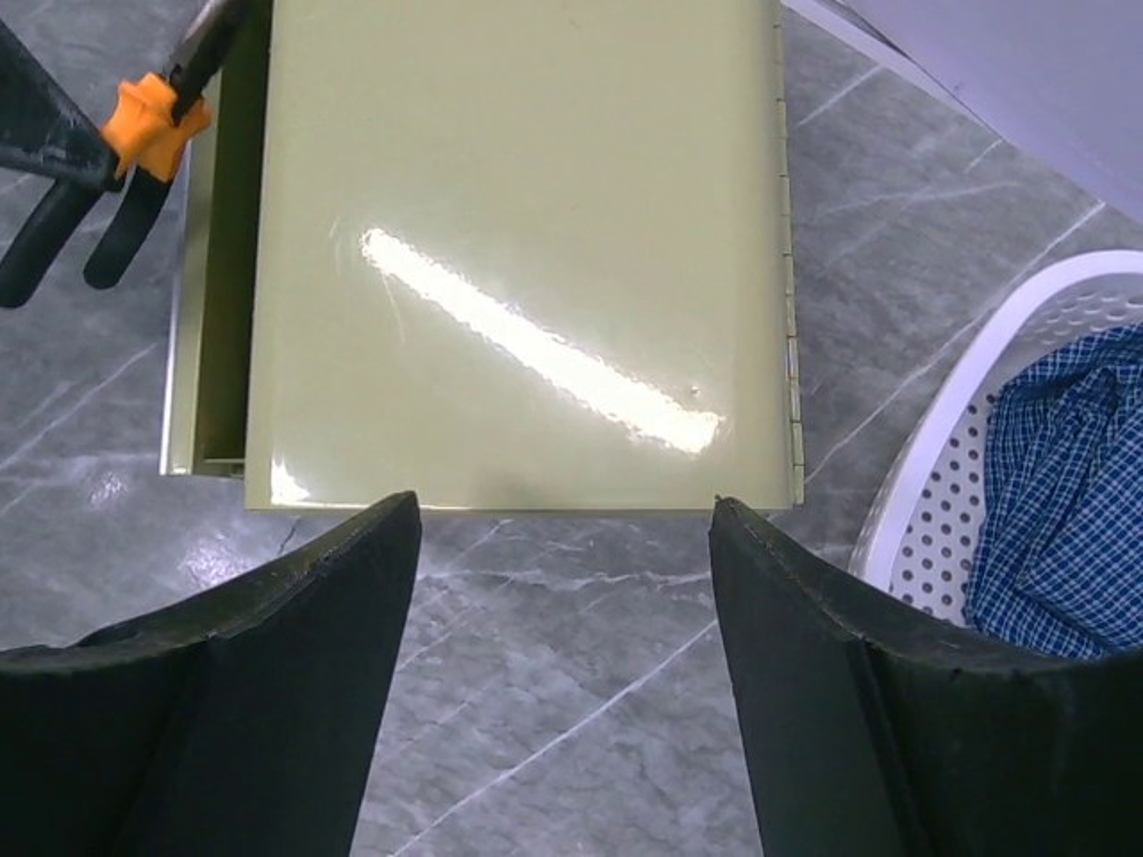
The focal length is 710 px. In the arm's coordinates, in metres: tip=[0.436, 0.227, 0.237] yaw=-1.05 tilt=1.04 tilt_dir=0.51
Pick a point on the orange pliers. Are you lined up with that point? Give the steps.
Orange pliers: at (161, 111)
Spot straight below the gripper: (563, 517)
Gap right in the picture ≈ -0.138 m
Gap up in the picture ≈ 0.137 m
Picture right, in the arm's axes = (cos(yaw), sin(yaw)) = (cos(-1.05), sin(-1.05)) = (0.498, -0.867)
Picture up, in the arm's axes = (-sin(yaw), cos(yaw)) = (0.867, 0.498)
Move = gap right * picture right + gap up * picture up = -0.138 * (0.498, -0.867) + 0.137 * (0.867, 0.498) = (0.050, 0.188) m
Target = tip + move = (0.436, 0.227) + (0.050, 0.188) = (0.486, 0.415) m
Length of the move = sqrt(0.050^2 + 0.188^2) = 0.195 m
Lined up (within 0.02 m)? 0.195 >= 0.02, so no
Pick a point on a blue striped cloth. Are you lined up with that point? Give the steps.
Blue striped cloth: at (1058, 570)
Spot straight below the gripper: (563, 517)
Gap right in the picture ≈ 0.226 m
Gap up in the picture ≈ -0.019 m
Picture right, in the arm's axes = (cos(yaw), sin(yaw)) = (cos(-1.05), sin(-1.05)) = (0.498, -0.867)
Picture up, in the arm's axes = (-sin(yaw), cos(yaw)) = (0.867, 0.498)
Move = gap right * picture right + gap up * picture up = 0.226 * (0.498, -0.867) + (-0.019) * (0.867, 0.498) = (0.096, -0.205) m
Target = tip + move = (0.436, 0.227) + (0.096, -0.205) = (0.532, 0.022) m
Length of the move = sqrt(0.096^2 + (-0.205)^2) = 0.226 m
Lined up (within 0.02 m)? 0.226 >= 0.02, so no
